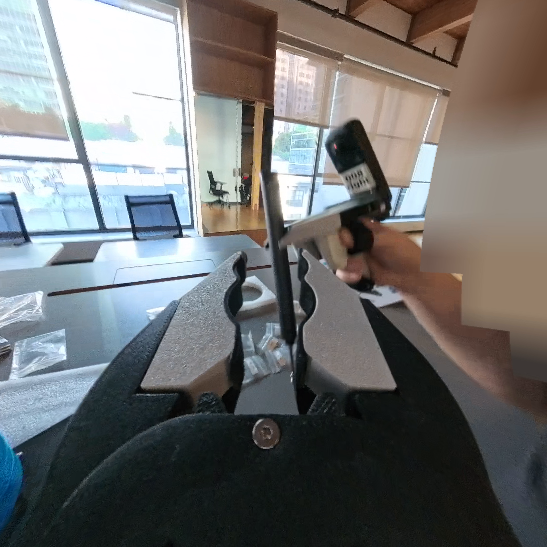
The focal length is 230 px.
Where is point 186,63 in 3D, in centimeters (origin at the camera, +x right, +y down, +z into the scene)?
(-95.7, -230.7, 252.3)

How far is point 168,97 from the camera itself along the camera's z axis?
285.2 cm

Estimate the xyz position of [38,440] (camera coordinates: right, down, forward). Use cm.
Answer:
(-24.7, 17.5, 24.1)

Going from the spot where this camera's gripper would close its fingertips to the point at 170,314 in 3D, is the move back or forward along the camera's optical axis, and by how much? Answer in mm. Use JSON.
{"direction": "back", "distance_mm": 66}

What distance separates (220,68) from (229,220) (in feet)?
5.676

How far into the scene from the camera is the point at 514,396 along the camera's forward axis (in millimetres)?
275

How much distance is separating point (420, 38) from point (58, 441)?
17.649ft

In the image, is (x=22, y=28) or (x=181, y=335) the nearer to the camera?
(x=181, y=335)

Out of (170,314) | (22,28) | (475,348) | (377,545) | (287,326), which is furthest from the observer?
(22,28)

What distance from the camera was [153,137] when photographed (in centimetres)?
296.3

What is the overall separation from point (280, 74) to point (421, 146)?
11.023 feet

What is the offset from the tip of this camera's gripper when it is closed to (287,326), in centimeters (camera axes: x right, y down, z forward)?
(1.3, 6.3, 6.2)

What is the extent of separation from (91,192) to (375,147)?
179.71 inches

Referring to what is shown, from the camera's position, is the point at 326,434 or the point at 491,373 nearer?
the point at 326,434

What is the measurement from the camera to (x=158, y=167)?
3119 mm

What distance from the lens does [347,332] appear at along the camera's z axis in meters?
0.079

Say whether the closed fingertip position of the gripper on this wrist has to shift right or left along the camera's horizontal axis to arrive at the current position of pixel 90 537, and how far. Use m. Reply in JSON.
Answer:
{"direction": "left", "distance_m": 0.030}

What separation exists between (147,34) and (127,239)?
2.283 metres

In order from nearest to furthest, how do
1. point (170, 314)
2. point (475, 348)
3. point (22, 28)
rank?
point (170, 314) < point (475, 348) < point (22, 28)

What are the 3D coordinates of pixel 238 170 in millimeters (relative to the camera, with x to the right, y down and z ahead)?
(-455, -1325, 2944)

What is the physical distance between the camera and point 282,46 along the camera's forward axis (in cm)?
290.1

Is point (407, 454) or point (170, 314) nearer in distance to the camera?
point (407, 454)

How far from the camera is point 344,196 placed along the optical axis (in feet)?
15.163

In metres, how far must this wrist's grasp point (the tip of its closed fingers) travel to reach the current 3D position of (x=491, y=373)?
0.316

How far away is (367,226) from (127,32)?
12.370 feet

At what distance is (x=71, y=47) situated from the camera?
235.1 centimetres

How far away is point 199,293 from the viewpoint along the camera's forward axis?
9.8 centimetres
